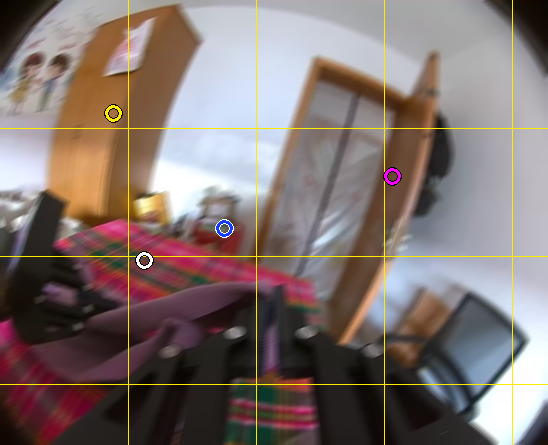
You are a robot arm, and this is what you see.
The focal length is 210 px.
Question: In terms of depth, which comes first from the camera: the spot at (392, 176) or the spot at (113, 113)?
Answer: In the depth comparison of the spot at (392, 176) and the spot at (113, 113), the closer one is the spot at (113, 113).

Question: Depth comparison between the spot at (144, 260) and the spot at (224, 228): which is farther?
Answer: Measured from the camera, the farther of the spot at (144, 260) and the spot at (224, 228) is the spot at (224, 228).

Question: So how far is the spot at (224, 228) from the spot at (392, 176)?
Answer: The distance separating the spot at (224, 228) and the spot at (392, 176) is roughly 119.3 cm.

